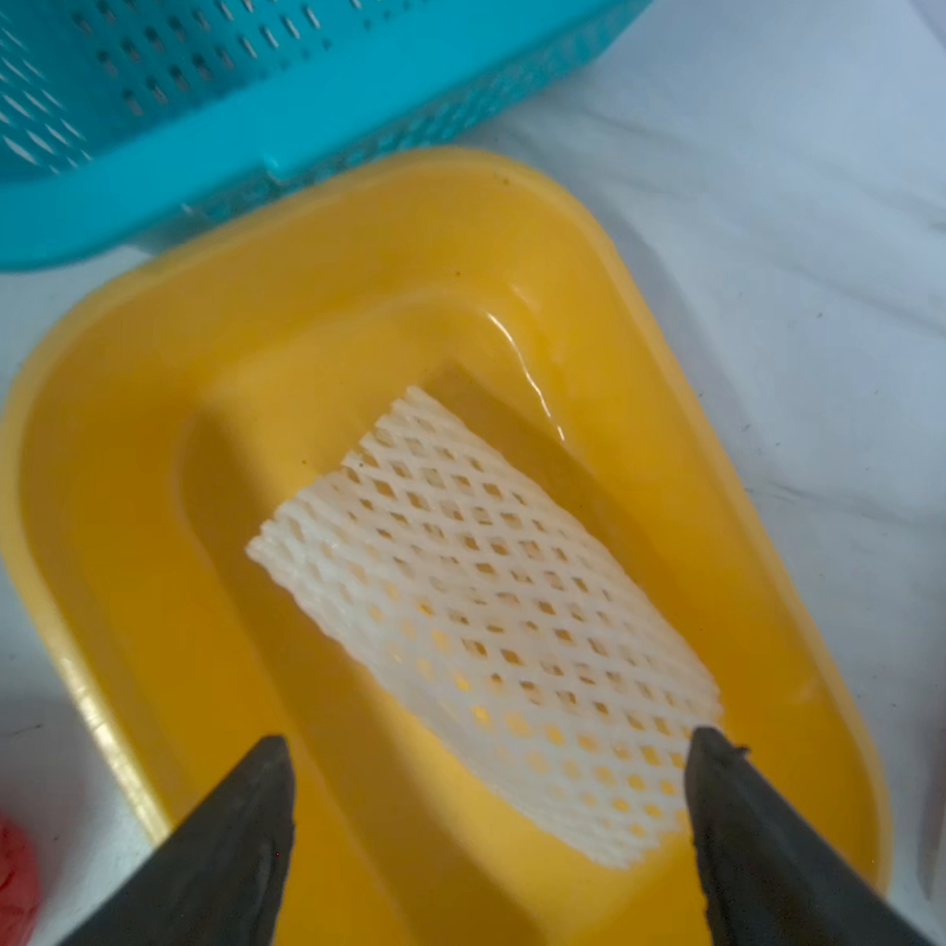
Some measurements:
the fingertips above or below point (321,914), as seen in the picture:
Above.
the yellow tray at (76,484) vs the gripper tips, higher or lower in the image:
Higher.
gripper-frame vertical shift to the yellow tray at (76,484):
0.023 m up.
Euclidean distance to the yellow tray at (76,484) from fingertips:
0.116 m.
